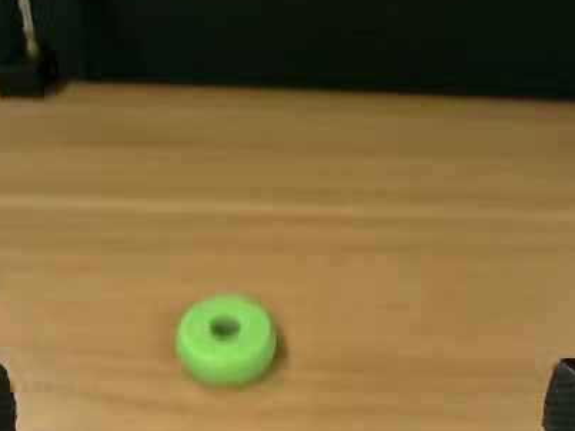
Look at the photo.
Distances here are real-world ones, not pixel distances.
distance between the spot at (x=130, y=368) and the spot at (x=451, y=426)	166 millimetres.
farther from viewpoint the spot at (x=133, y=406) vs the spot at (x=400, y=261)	The spot at (x=400, y=261).
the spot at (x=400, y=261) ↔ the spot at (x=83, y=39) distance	498 millimetres.
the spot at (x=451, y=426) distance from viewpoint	279 millimetres.
